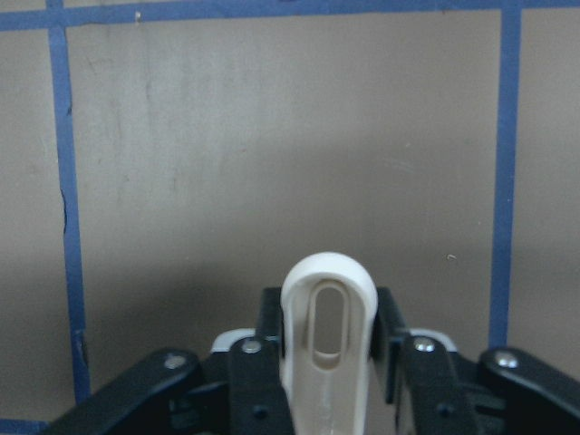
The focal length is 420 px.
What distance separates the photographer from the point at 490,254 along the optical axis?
218mm

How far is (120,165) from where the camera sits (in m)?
0.227

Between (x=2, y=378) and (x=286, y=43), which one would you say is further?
(x=2, y=378)

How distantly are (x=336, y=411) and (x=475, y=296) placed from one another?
0.343 feet

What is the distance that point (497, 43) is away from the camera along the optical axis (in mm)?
207

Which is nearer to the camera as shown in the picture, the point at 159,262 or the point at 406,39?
the point at 406,39

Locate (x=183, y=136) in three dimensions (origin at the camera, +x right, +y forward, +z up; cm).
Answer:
(-5.9, 22.3, 4.2)

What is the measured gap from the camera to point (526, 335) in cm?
22.1

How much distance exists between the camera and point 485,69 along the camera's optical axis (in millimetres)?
209

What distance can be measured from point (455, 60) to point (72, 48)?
200 millimetres

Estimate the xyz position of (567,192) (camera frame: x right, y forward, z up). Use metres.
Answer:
(0.139, 0.212, 0.012)

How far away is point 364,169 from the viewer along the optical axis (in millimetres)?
218

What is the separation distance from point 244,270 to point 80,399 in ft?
0.409

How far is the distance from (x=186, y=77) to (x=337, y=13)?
0.085 meters

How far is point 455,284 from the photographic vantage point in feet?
0.724

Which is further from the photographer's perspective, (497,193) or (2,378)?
(2,378)

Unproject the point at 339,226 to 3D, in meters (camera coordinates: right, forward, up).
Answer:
(0.024, 0.222, -0.005)

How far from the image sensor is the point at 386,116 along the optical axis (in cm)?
21.5

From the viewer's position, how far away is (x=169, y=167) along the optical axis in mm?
226

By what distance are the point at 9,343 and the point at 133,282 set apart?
8.6 centimetres

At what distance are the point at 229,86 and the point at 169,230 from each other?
0.084 m
